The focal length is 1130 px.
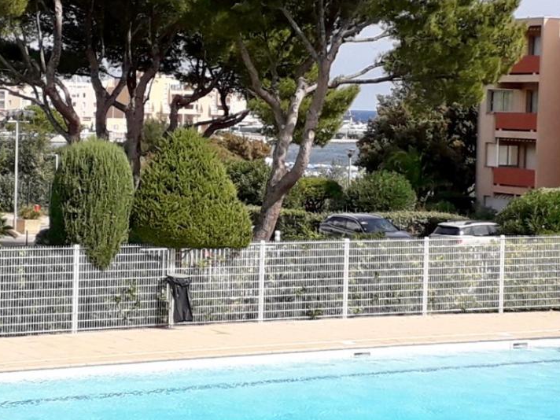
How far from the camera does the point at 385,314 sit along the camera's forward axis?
71.8 ft

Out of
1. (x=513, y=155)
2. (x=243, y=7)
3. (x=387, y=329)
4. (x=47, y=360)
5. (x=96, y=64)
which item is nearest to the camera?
(x=47, y=360)

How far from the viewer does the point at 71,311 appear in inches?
730

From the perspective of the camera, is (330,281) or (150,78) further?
(150,78)

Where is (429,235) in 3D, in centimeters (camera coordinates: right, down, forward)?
(504, 86, 3846)

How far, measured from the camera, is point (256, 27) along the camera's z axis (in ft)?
93.9

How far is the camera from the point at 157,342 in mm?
18056

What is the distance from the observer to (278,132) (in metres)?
34.0

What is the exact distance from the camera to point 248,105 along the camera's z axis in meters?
34.9

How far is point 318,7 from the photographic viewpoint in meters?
29.2

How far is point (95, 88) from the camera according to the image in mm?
32884

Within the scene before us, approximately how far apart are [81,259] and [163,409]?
169 inches

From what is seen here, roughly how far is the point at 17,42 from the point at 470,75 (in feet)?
41.8

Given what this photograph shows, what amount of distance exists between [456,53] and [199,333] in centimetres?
1282

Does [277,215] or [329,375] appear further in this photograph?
[277,215]

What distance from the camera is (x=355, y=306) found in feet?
70.7

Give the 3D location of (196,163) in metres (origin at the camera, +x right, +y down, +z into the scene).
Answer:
(-1.49, -0.83, 20.05)

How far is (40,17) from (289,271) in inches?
638

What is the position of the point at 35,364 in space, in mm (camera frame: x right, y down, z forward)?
(-3427, 2163, 15756)

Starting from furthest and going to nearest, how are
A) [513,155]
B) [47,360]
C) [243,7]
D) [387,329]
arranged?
1. [513,155]
2. [243,7]
3. [387,329]
4. [47,360]

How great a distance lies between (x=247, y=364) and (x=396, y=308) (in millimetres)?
5453

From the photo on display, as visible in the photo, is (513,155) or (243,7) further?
(513,155)

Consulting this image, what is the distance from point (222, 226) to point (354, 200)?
2469cm
